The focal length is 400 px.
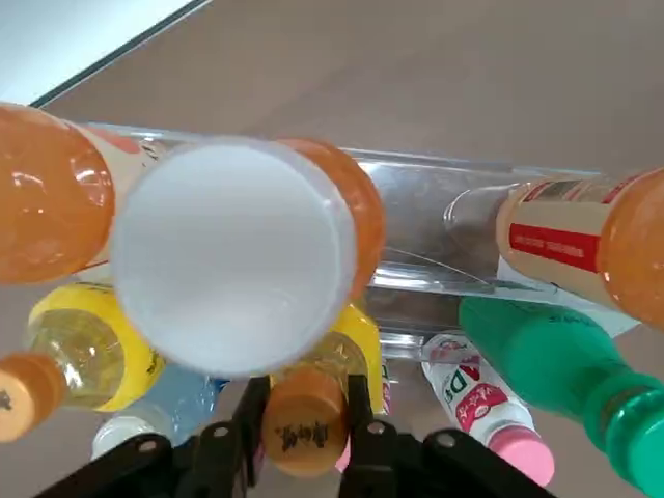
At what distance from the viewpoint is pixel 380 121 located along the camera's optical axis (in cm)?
42.6

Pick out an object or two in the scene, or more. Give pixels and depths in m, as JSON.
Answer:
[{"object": "yellow drink", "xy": [358, 340], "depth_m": 0.176}]

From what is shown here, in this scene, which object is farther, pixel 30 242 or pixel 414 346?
pixel 414 346

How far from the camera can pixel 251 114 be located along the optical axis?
42.9 cm

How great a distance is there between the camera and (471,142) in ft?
1.396

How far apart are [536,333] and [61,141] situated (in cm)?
25.0

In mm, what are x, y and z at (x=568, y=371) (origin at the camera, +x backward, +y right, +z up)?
(-211, 124, -64)

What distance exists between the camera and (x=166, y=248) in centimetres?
6.1

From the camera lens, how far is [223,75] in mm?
424

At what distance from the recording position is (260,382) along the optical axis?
14.2cm

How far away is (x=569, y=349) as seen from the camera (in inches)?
8.59

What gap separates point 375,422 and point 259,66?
40.4cm

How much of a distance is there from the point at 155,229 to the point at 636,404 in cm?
19.4

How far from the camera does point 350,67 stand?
1.375ft

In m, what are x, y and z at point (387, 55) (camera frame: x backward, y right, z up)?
(-0.417, 0.056, 0.204)

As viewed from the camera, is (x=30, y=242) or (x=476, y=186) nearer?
(x=30, y=242)

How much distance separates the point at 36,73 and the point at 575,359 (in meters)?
0.556

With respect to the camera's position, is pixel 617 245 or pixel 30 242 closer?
pixel 30 242
